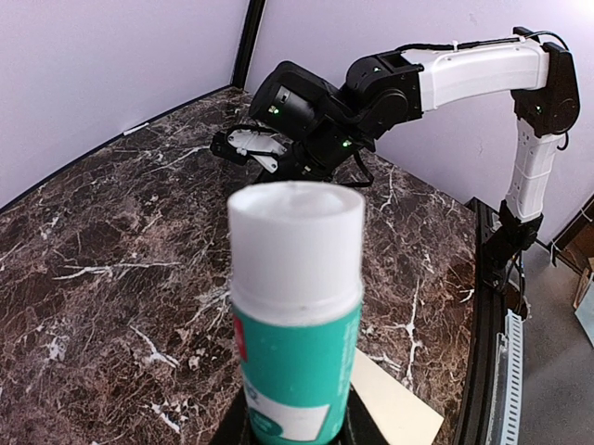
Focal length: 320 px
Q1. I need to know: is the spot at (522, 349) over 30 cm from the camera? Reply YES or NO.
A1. YES

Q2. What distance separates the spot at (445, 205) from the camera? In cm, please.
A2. The spot at (445, 205) has a depth from the camera of 66.5 cm.

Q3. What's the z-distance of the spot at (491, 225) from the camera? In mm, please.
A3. The z-distance from the camera to the spot at (491, 225) is 664 mm.

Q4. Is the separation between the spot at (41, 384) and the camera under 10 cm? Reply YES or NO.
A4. NO

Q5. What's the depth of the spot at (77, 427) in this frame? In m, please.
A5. Relative to the camera, the spot at (77, 427) sits at a depth of 0.220 m.

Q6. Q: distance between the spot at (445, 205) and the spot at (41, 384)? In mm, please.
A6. As the crow flies, the spot at (445, 205) to the spot at (41, 384) is 778 mm.

